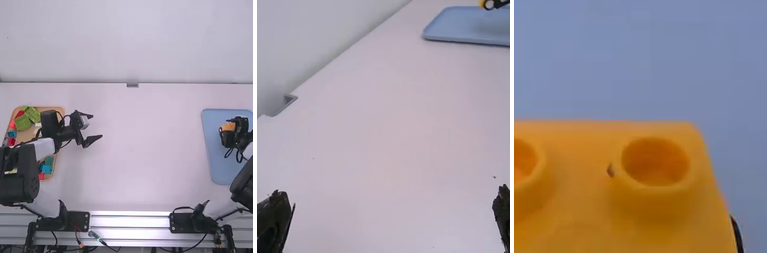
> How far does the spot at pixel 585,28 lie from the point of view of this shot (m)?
Maybe 0.211 m.
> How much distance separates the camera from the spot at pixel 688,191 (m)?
I'd estimate 0.070 m.
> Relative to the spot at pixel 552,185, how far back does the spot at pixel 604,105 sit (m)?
That's about 0.127 m.
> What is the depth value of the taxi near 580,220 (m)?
Its depth is about 0.067 m.
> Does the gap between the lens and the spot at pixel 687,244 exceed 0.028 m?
yes
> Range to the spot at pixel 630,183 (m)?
Depth: 0.068 m.
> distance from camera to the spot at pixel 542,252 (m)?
The camera is 0.063 m from the spot at pixel 542,252.
